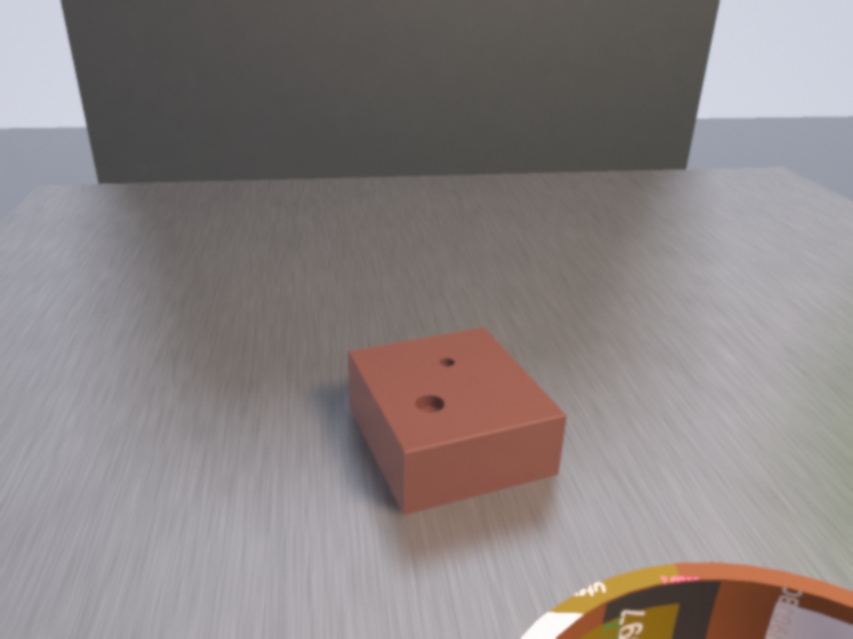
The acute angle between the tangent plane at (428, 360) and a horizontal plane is 0 deg.
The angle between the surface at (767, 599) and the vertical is 1 deg.
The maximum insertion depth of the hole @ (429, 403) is 0.5cm.
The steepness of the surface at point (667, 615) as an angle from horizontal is 87 deg.
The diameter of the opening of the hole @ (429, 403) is 1.0cm.
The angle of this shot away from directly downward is 61 deg.
